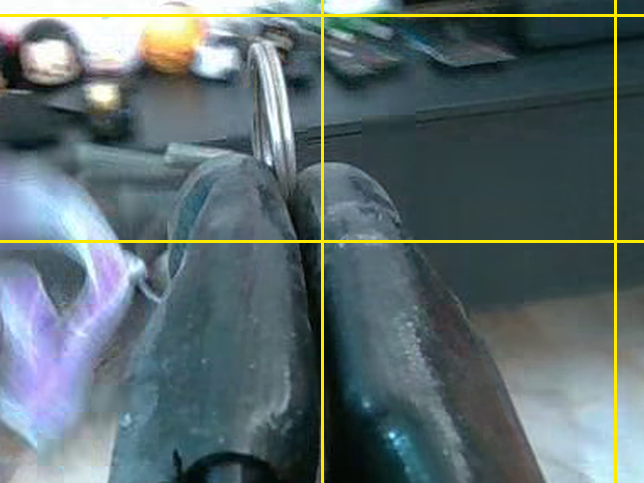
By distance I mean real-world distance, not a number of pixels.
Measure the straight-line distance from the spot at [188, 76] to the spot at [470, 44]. 0.422 meters
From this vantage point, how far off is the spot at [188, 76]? 1.035 meters
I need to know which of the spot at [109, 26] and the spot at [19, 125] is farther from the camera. the spot at [109, 26]
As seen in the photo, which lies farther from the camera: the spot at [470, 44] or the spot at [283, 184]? the spot at [470, 44]
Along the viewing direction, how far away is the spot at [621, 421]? 1.106 meters
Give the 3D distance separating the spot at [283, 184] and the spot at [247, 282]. 0.034 meters
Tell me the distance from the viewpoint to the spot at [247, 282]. 0.061 meters
